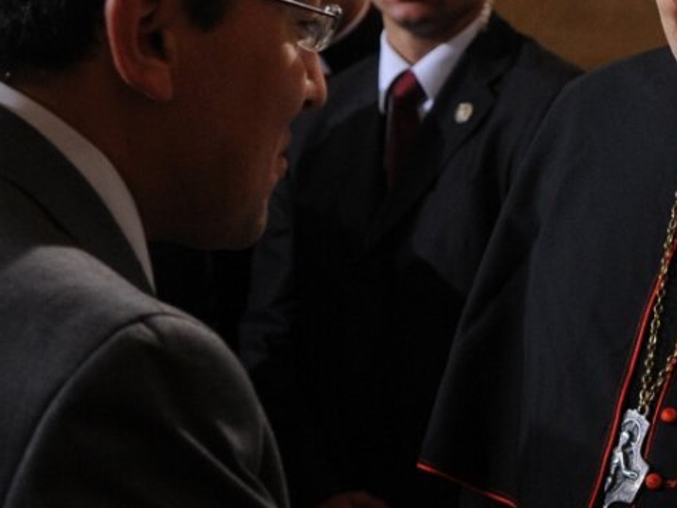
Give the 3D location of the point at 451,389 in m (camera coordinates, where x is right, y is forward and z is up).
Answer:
(0.19, 3.19, -0.22)

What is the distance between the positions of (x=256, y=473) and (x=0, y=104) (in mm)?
392

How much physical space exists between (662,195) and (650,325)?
23 centimetres

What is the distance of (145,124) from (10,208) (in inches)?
7.7

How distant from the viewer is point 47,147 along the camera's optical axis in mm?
1713

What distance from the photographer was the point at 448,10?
14.2 feet

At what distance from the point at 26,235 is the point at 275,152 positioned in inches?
15.7

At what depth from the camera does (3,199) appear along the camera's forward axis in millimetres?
1646

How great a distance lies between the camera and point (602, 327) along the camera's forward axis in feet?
9.95

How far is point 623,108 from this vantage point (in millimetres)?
3223

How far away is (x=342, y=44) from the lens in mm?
5118

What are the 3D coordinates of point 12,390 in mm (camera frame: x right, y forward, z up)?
(-243, 1484, -102)

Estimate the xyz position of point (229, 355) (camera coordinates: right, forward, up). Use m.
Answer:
(-0.09, 1.61, -0.08)

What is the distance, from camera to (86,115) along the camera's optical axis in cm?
176

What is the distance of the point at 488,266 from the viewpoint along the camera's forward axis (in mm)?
3243

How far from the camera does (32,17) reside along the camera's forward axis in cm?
173

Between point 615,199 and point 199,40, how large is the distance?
1447mm

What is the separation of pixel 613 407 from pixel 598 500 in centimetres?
15
